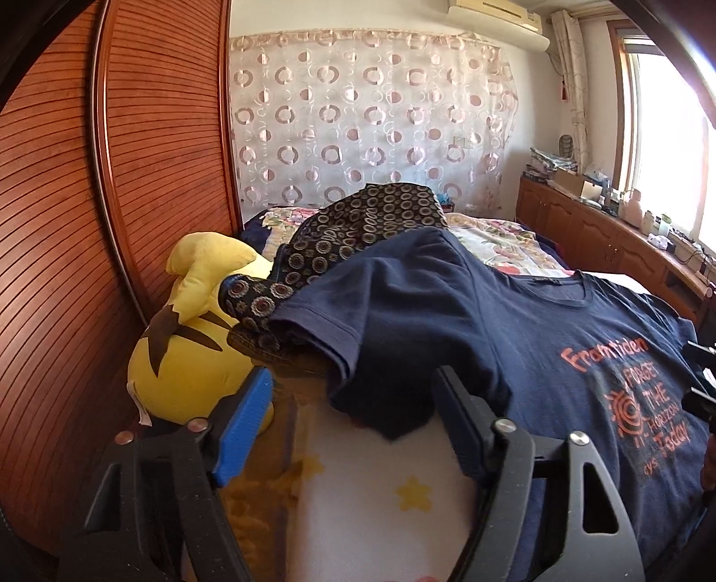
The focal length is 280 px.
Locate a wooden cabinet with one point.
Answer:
(603, 241)

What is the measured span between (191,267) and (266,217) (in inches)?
35.03

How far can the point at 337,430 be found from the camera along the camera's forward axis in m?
0.188

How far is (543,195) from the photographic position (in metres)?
1.609

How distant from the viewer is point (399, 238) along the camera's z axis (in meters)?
0.254

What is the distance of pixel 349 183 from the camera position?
1.909 m

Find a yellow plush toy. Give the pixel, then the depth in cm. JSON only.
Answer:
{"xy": [187, 348], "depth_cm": 33.3}

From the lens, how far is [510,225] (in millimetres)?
1351

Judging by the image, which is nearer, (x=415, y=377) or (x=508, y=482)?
(x=508, y=482)

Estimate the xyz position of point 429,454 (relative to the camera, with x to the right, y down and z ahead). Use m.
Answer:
(0.055, 0.108, 0.168)

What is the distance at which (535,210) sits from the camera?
1.729 metres

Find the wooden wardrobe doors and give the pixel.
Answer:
(66, 223)

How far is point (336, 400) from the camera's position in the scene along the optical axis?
0.164m

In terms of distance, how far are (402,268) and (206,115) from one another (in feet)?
3.318

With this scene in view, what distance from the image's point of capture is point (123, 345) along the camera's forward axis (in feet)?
1.585

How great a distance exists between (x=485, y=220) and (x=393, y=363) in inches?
59.02

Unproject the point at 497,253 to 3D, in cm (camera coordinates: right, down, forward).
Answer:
(62.5, -20.3, 105.7)

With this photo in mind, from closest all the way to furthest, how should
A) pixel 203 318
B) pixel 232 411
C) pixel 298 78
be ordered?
pixel 232 411 → pixel 203 318 → pixel 298 78

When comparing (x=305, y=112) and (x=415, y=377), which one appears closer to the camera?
(x=415, y=377)

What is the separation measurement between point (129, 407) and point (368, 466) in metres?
0.575
